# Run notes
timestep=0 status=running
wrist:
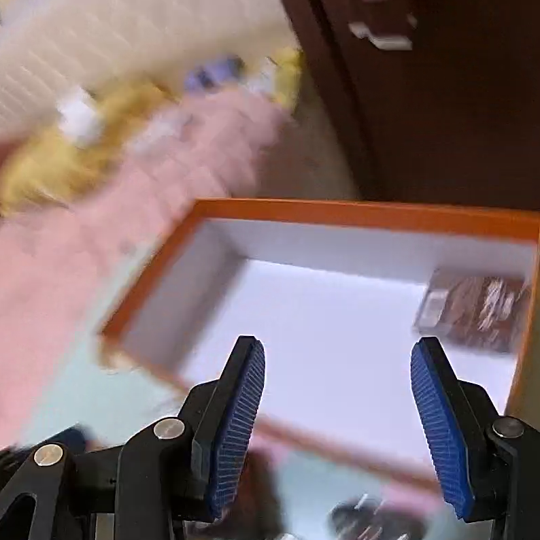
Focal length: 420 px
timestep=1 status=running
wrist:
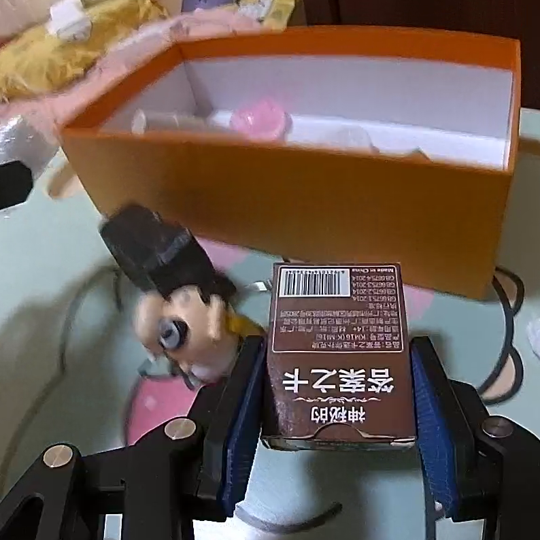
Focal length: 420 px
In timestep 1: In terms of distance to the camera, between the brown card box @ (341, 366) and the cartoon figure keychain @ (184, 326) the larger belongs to the cartoon figure keychain.
